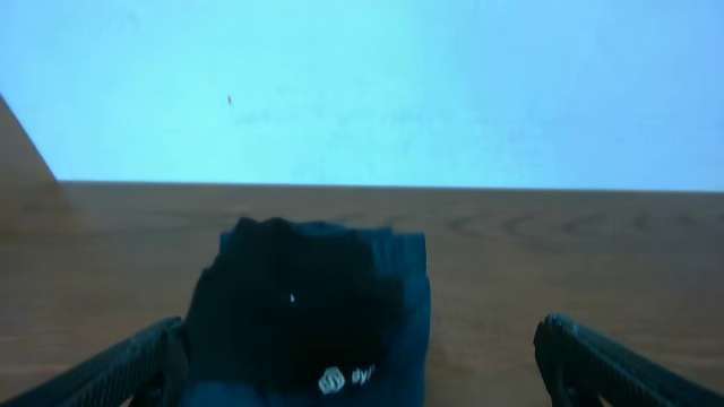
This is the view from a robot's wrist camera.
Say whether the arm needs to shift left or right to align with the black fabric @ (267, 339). left
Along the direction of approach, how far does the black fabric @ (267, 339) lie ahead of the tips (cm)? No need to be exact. 19 centimeters
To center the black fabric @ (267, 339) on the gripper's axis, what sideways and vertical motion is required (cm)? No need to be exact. left by 9 centimeters, then down by 20 centimeters
